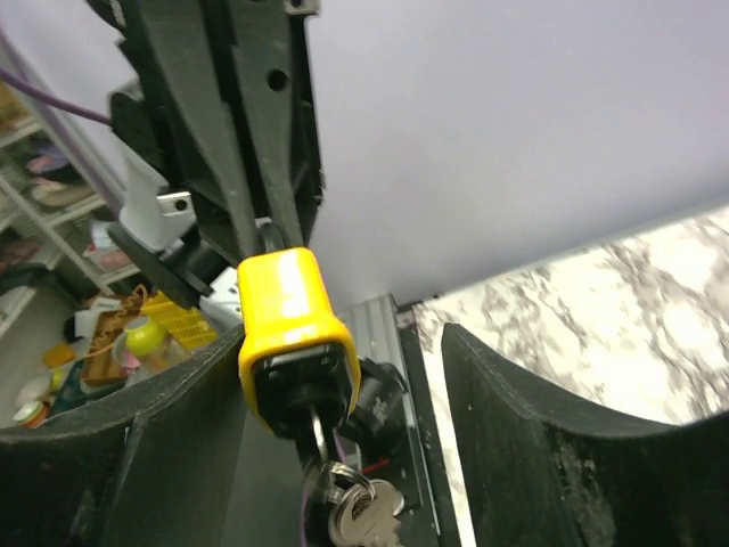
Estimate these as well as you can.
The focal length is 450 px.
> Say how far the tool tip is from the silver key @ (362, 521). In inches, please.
2.2in.
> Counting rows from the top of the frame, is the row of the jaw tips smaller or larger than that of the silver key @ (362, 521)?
Smaller.
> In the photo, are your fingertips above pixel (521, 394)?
Yes.
